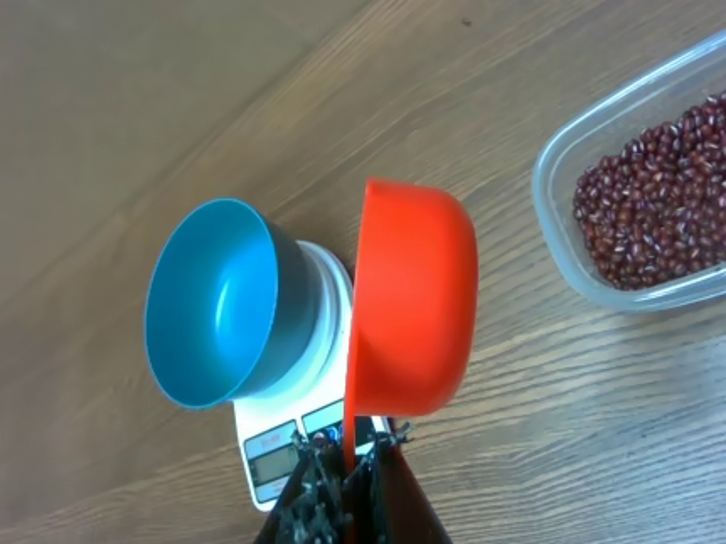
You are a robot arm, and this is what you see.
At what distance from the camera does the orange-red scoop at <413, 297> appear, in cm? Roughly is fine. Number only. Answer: 9
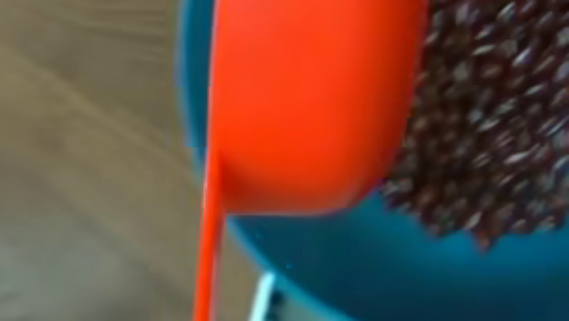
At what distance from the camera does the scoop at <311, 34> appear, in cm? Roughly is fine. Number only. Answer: 9
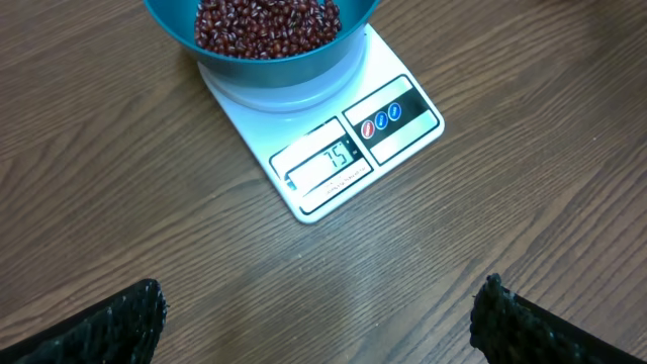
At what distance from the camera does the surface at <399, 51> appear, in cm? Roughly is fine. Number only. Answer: 32
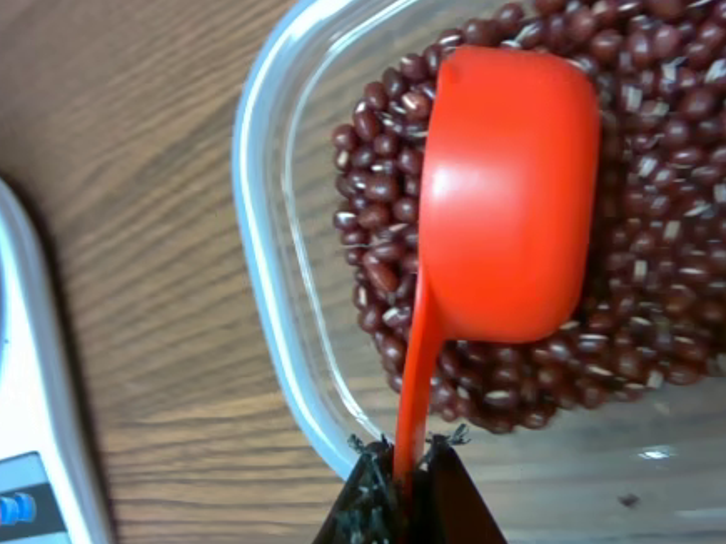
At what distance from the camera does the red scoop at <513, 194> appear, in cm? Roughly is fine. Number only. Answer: 9
